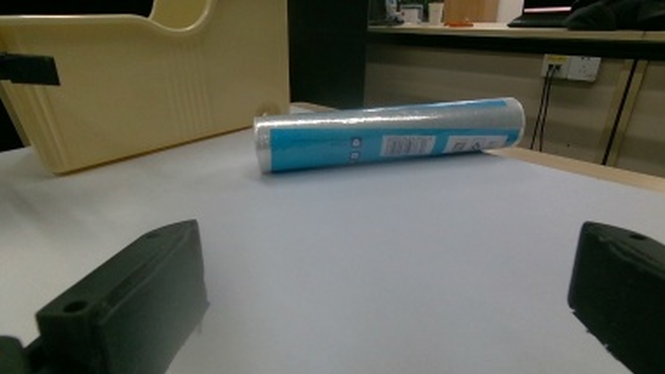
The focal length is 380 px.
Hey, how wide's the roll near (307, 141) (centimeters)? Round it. 5 centimeters
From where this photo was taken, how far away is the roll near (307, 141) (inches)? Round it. 15 inches
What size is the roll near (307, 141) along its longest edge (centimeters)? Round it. 29 centimeters
